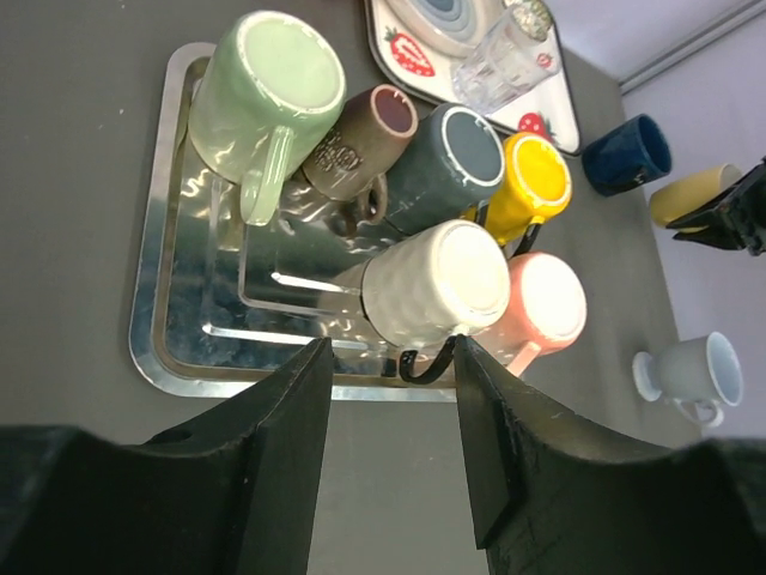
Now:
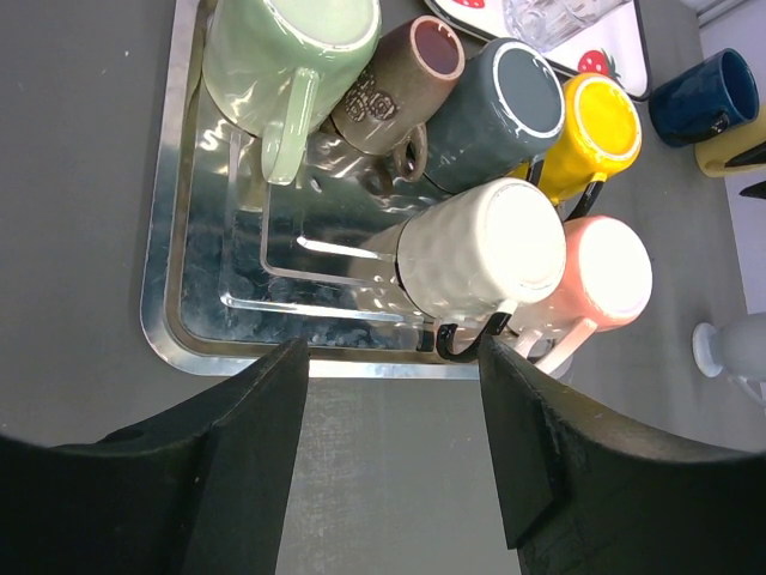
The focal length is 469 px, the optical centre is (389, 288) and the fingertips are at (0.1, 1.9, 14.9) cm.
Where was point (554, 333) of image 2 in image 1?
[505, 358]
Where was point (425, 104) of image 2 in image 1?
[384, 157]
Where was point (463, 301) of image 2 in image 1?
[421, 328]
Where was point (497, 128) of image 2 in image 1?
[447, 178]
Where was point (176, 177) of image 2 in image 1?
[164, 218]
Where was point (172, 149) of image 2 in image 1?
[161, 193]
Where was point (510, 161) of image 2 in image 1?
[459, 206]
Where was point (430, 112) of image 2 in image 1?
[388, 164]
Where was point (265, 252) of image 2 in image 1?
[242, 285]
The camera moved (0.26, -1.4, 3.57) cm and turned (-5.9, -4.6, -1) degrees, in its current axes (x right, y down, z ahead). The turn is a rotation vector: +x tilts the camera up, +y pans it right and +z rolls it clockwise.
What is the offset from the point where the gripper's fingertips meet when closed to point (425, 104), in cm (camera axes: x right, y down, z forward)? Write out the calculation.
In image 1: (384, 157)
Lens distortion: small
With the camera's turn undone = (384, 157) rotated by (5.9, 4.6, 1) degrees = (425, 103)
Parallax in y = 103 - 104 = -1 px, too small to triangulate
Depth by eye ≈ 29.7 cm
Right of the camera = (x - centre x) · depth / focal length = (425 - 389) · 29.7 / 469 = 2.3 cm
Down from the camera = (y - centre y) · depth / focal length = (104 - 288) · 29.7 / 469 = -11.7 cm
From the fingertips = (right, down, depth) - fingertips = (2.3, -11.7, 29.7) - (0.1, 1.9, 14.9) = (2.2, -13.6, 14.8) cm
Between the fingers? no
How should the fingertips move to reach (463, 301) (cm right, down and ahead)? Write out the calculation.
In image 1: (421, 328)
Lens distortion: small
With the camera's turn undone = (421, 328) rotated by (5.9, 4.6, 1) degrees = (459, 281)
Parallax in y = 281 - 301 = -20 px
Pixels from centre = 281 - 288 = -7 px
Depth = (focal length · move down - pixels from centre · move ahead) / parallax = (469 · (-1.4) - (-7) · 3.57) / (-20) = (-656.6 - (-24.99)) / (-20) = -631.61 / (-20) = 31.6 cm
Right of the camera = (x - centre x) · depth / focal length = (463 - 389) · 31.6 / 469 = 5.0 cm
Down from the camera = (y - centre y) · depth / focal length = (301 - 288) · 31.6 / 469 = 0.9 cm
From the fingertips = (right, down, depth) - fingertips = (5.0, 0.9, 31.6) - (0.1, 1.9, 14.9) = (4.9, -1.0, 16.7) cm
Between the fingers? no
